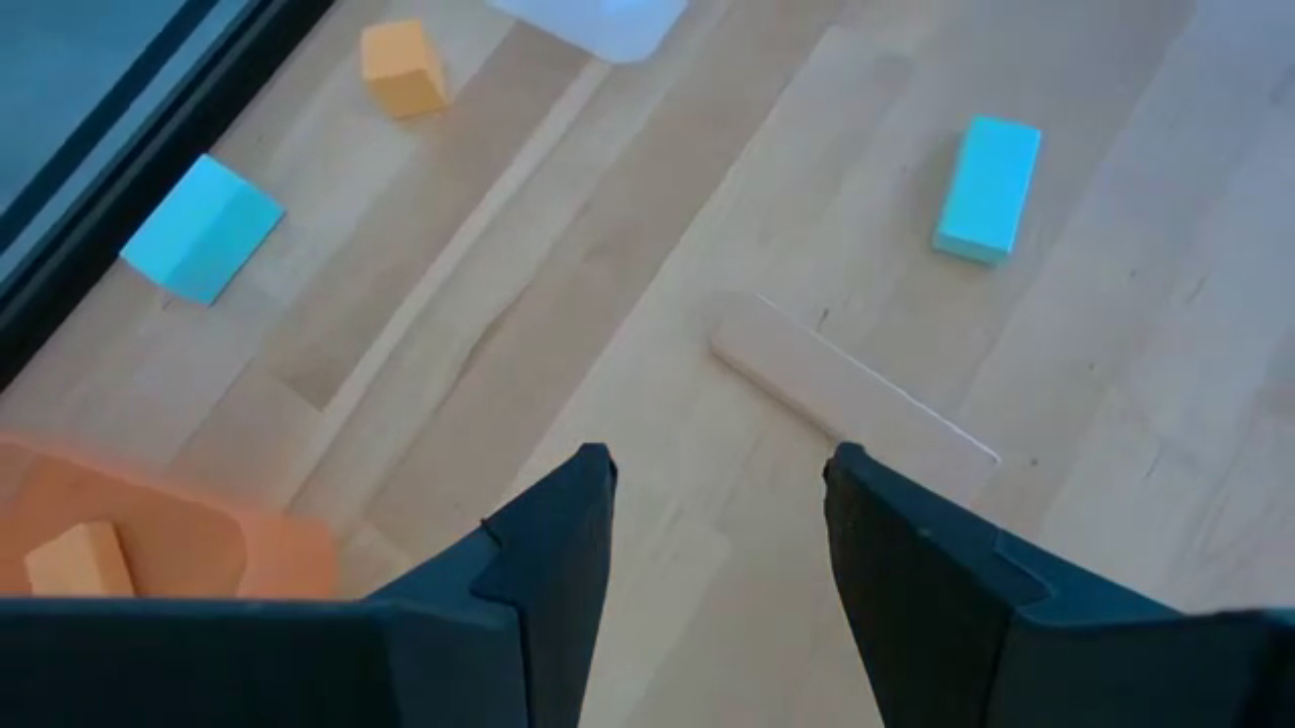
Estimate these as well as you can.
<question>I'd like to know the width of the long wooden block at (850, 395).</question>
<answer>Approximately 0.032 m.</answer>
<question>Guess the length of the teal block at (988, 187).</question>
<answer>Approximately 0.065 m.</answer>
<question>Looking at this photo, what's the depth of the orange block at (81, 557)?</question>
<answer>Approximately 0.273 m.</answer>
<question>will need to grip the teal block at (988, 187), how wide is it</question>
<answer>Approximately 0.031 m.</answer>
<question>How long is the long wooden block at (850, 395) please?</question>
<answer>Approximately 0.131 m.</answer>
